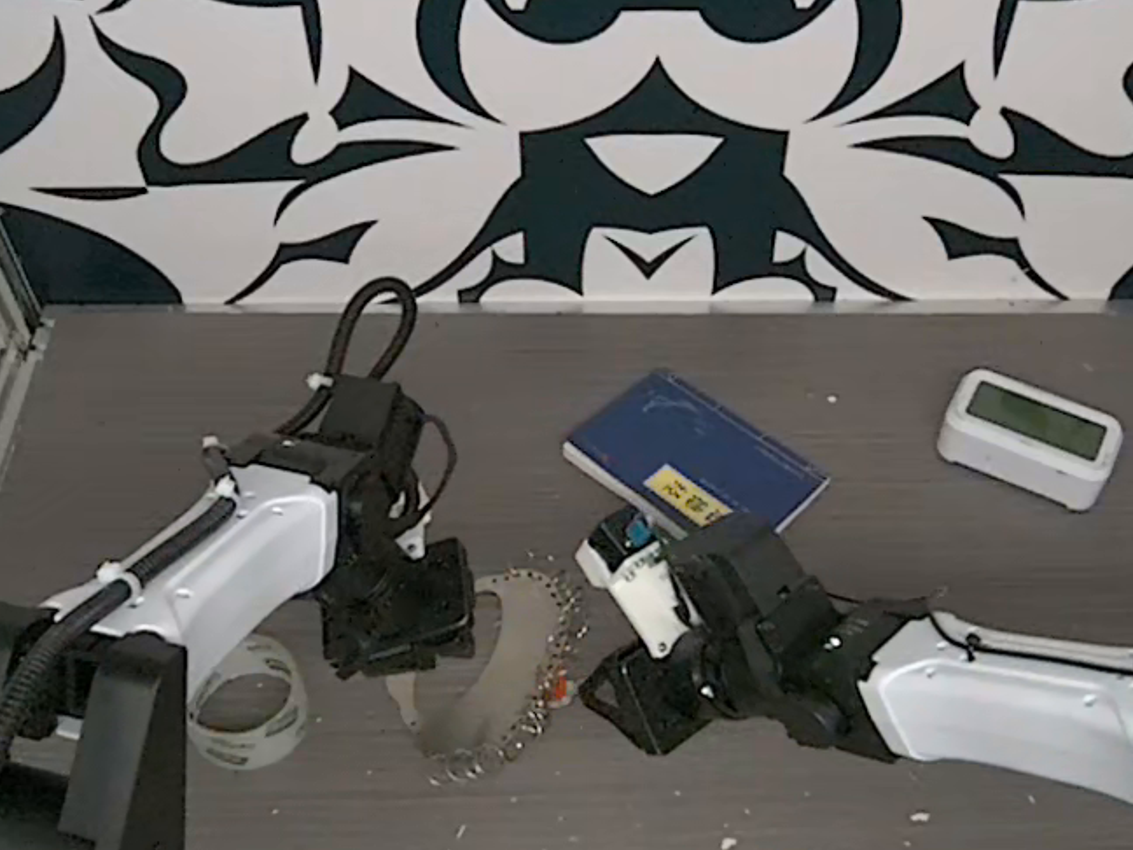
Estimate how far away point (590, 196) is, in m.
1.175
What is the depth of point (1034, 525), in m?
1.090
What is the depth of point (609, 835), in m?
0.916
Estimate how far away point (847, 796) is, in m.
0.937
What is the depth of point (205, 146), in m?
1.140
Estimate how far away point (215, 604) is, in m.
0.588
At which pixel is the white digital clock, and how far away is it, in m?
(1063, 450), 1.072 m
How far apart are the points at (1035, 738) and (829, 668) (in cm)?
11.9
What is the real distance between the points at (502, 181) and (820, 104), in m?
0.281
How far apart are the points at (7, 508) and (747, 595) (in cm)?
69.1
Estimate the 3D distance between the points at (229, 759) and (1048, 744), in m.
0.581
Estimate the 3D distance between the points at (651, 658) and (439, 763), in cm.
20.5
